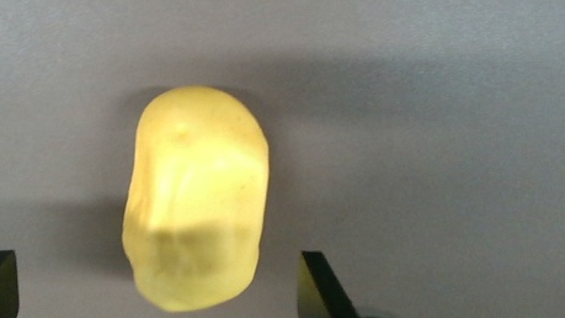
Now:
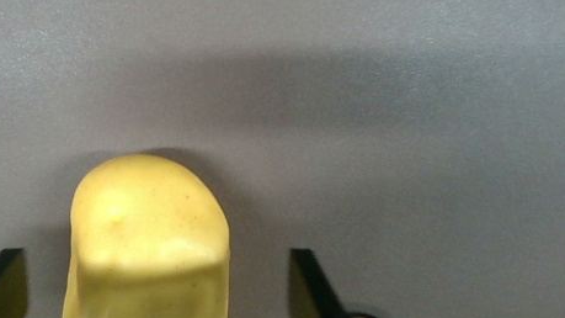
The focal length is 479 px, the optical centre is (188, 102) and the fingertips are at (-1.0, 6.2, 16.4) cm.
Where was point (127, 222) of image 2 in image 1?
[191, 135]
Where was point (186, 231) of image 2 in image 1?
[238, 143]
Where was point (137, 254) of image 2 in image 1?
[198, 159]
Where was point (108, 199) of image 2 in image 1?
[175, 116]
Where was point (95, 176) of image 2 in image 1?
[162, 100]
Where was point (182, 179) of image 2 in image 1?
[236, 105]
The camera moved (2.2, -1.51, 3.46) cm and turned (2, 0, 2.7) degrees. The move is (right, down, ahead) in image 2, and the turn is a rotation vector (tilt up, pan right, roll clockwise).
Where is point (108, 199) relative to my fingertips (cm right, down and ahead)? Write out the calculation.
Same point in image 1: (175, 116)
Lens distortion: small
Without the rotation = (175, 116) rotated by (-2, 0, -2.7) degrees = (176, 133)
Shift in x = 176 − 108 = 68 px
Pixels from centre = 176 − 188 = -12 px
Depth = (focal length × move right − pixels from centre × move ahead) / shift = (479 × 2.2 − (-12) × 3.46) / 68 = (1053.8 − (-41.52)) / 68 = 1095.32 / 68 = 16.1 cm
Right of the camera = (x − centre x) × depth / focal length = (108 − 188) × 16.1 / 479 = -2.7 cm
Down from the camera = (y − centre y) × depth / focal length = (199 − 102) × 16.1 / 479 = 3.3 cm
Offset = (right, down, depth) − fingertips = (-2.7, 3.3, 16.1) − (-1.0, 6.2, 16.4) = (-1.7, -2.9, -0.3) cm
Would closing now pinch that exact spot? no
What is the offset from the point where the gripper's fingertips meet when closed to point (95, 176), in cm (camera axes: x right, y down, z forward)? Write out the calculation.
Same point in image 1: (162, 100)
Lens distortion: small
Without the rotation = (162, 100) rotated by (-2, 0, -2.7) degrees = (162, 118)
Shift in x = 162 − 95 = 67 px
Pixels from centre = 162 − 188 = -26 px
Depth = (focal length × move right − pixels from centre × move ahead) / shift = (479 × 2.2 − (-26) × 3.46) / 67 = (1053.8 − (-89.96)) / 67 = 1143.76 / 67 = 17.1 cm
Right of the camera = (x − centre x) × depth / focal length = (95 − 188) × 17.1 / 479 = -3.3 cm
Down from the camera = (y − centre y) × depth / focal length = (176 − 102) × 17.1 / 479 = 2.6 cm
Offset = (right, down, depth) − fingertips = (-3.3, 2.6, 17.1) − (-1.0, 6.2, 16.4) = (-2.3, -3.6, 0.7) cm
Would closing now pinch that exact spot? no
